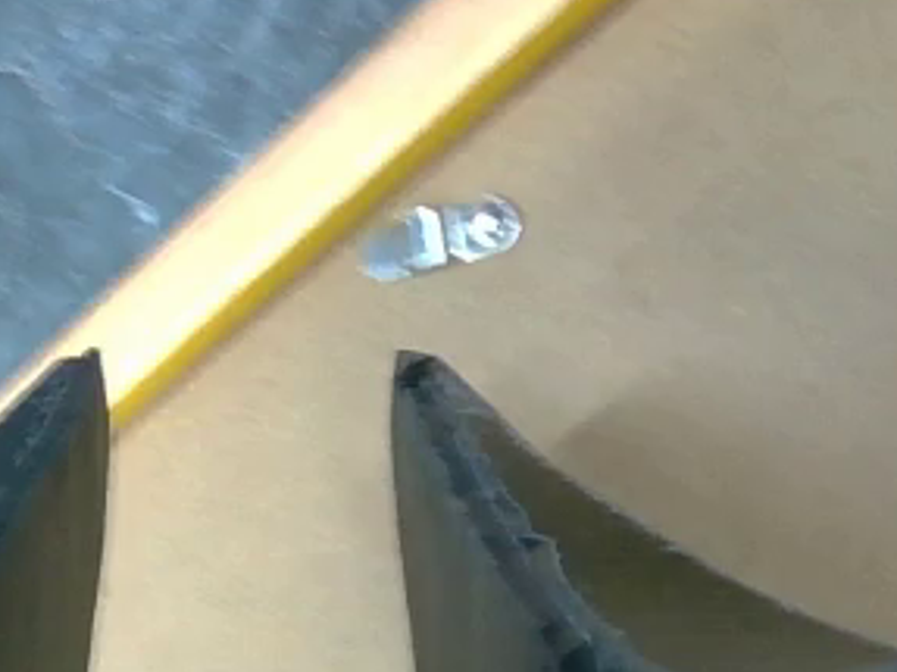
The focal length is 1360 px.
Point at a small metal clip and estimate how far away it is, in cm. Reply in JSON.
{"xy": [439, 235], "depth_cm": 18.7}
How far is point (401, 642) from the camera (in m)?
0.18
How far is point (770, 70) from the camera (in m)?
0.16
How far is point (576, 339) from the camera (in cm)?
17.3
